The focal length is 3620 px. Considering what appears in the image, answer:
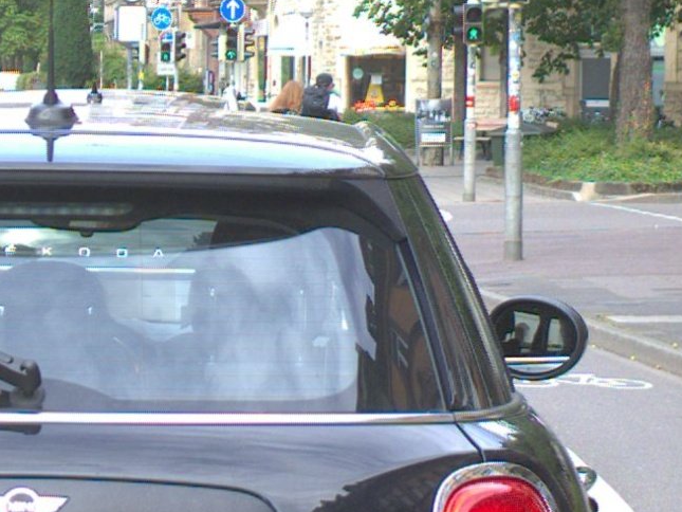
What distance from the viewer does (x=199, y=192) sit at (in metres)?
4.90

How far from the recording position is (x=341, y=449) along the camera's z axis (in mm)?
4717

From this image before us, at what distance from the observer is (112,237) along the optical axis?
5.05m

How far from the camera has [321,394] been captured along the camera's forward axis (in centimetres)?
483

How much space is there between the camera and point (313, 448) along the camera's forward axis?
4.72 meters
